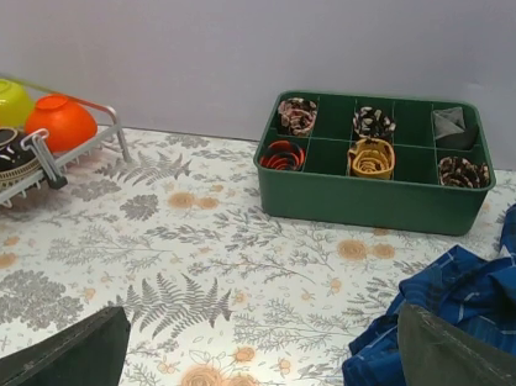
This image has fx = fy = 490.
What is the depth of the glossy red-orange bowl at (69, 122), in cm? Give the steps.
Actual size ≈ 8.6 cm
Edges: (35, 105), (83, 141)
Apparent size = √((83 − 35)² + (141 − 105)²) = 60 px
Distance = focal length × actual size / apparent size = 490 × 8.6 / 60 = 70.2 cm
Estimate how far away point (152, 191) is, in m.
0.732
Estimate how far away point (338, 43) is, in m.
0.721
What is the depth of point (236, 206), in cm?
70.0
